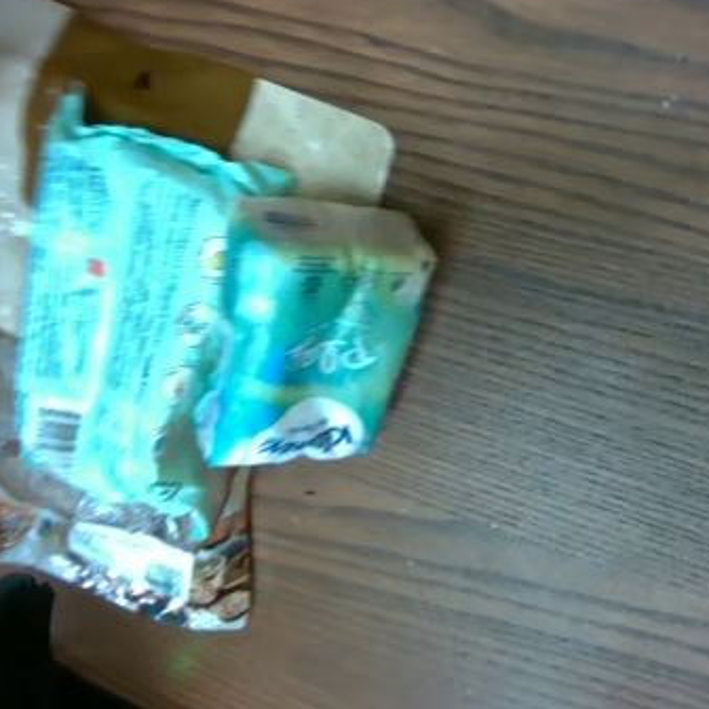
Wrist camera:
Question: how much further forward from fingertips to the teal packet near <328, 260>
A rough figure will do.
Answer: roughly 9 cm

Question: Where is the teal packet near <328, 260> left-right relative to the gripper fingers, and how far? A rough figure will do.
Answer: left by 2 cm

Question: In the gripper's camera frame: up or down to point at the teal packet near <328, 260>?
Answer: up

